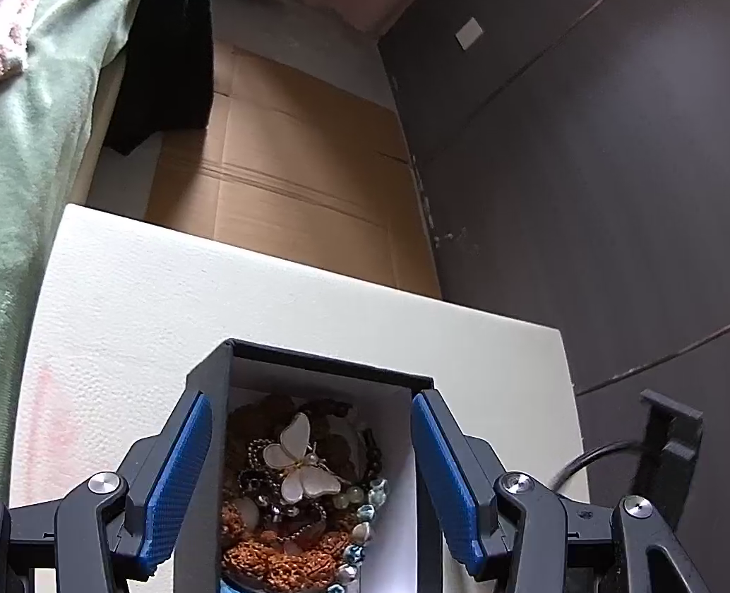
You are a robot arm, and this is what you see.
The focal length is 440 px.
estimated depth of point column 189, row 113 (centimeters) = 73.0
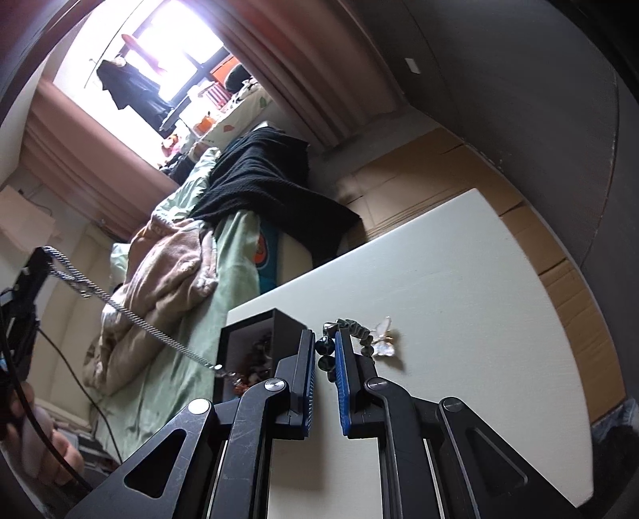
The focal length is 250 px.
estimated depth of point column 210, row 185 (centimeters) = 104.7
